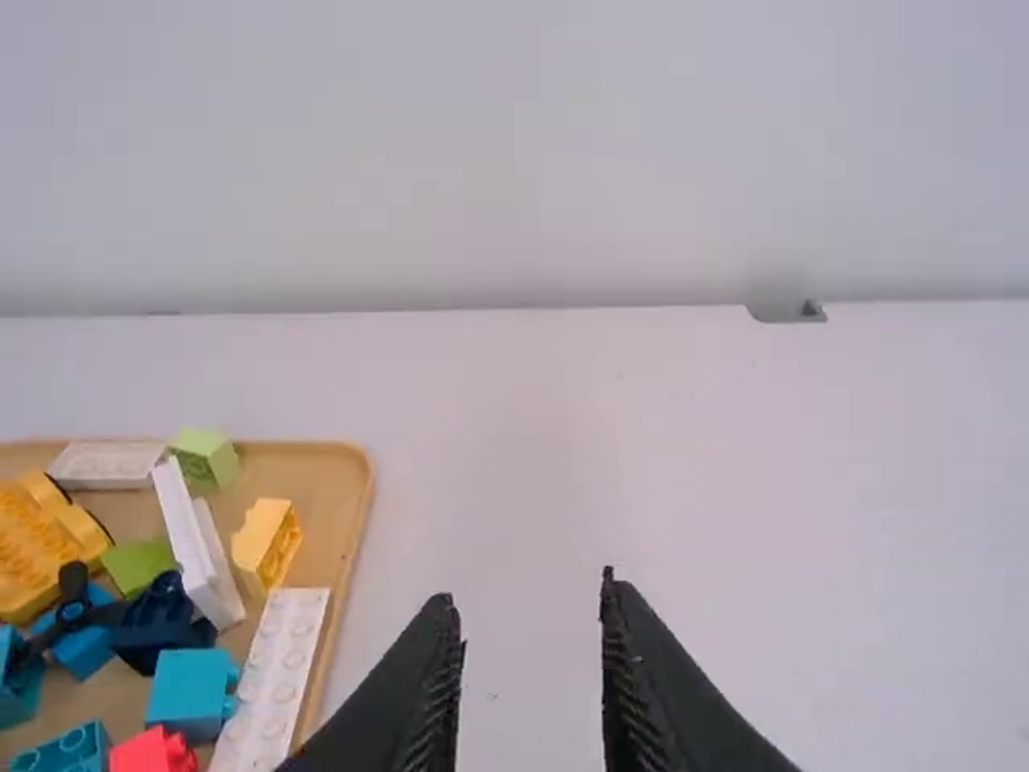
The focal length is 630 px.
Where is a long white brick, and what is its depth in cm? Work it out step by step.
Position in the image: (278, 676)
Endpoints: (243, 671), (306, 691)
Size in the image = sqrt((306 - 243)**2 + (691 - 671)**2) = 66 px
Physical size ~ 3.2 cm
Depth = focal length * physical size / size in the image = 630 * 3.2 / 66 = 30.5 cm
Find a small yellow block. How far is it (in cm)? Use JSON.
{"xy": [267, 546], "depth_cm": 32.3}
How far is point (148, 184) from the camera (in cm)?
51.2
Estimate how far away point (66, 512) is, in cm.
34.2
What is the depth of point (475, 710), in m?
0.292
